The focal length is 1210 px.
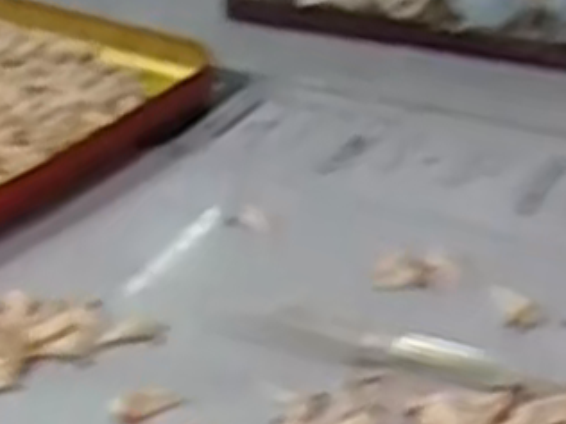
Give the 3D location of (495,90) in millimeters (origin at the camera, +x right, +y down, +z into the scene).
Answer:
(76, -44, 455)

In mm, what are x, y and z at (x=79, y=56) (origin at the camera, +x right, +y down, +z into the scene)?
(-80, -62, 477)

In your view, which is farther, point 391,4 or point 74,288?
point 391,4

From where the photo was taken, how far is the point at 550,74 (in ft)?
1.524

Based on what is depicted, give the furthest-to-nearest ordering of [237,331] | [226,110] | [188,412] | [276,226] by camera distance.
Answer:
[226,110] → [276,226] → [237,331] → [188,412]

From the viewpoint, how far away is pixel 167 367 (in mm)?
307

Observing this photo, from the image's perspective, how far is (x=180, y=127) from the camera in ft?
1.424

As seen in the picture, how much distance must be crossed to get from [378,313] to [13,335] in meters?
0.097

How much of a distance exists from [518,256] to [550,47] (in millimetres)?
143

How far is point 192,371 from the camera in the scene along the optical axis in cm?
30.6

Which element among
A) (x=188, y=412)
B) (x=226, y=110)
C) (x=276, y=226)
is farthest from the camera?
(x=226, y=110)

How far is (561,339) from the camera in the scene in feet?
1.052

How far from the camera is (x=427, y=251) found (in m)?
0.353

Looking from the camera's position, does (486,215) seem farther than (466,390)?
Yes

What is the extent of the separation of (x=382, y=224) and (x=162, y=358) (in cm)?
9.2

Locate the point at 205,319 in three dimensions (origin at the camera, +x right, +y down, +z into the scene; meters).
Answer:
(-0.021, 0.029, 0.326)

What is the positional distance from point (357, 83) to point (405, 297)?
0.487 feet

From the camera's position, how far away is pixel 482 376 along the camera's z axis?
0.298 meters

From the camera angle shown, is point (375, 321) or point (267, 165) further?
point (267, 165)

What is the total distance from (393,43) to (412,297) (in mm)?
176

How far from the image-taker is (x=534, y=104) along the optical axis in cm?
44.4

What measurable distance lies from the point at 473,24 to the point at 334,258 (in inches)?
6.24

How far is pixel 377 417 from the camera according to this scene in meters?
0.288
